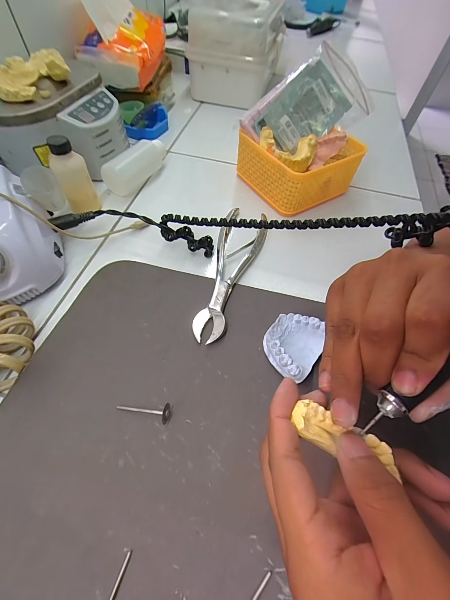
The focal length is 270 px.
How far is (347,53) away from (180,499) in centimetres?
145.7

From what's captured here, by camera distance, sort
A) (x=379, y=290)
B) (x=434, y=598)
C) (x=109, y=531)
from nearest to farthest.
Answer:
(x=434, y=598), (x=379, y=290), (x=109, y=531)

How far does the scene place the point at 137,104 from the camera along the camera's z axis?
44.6 centimetres

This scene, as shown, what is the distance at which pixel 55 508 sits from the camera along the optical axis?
18.3cm

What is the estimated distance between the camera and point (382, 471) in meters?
0.126

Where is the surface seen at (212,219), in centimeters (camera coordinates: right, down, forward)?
(-1.3, -8.3, 27.9)

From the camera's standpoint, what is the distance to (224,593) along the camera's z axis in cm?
16.6

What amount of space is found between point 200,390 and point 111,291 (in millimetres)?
140

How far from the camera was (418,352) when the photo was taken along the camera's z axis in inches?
5.32

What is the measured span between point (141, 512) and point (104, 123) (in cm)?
41.8

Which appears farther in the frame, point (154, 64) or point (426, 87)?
point (426, 87)

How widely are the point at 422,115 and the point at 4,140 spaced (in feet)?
9.162

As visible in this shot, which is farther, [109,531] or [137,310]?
[137,310]

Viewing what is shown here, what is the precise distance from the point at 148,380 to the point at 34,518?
111 mm

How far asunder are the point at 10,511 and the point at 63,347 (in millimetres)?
115

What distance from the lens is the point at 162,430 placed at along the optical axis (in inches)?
8.51

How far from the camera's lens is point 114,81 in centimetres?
44.4

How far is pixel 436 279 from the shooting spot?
0.141m

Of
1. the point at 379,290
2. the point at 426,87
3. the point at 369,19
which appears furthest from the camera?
the point at 426,87

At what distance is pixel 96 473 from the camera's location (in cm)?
19.5

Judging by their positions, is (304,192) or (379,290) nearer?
(379,290)

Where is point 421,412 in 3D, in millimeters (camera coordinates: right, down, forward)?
(104, 59, 143)

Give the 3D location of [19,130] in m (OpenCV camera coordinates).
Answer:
(-0.234, -0.193, 0.308)
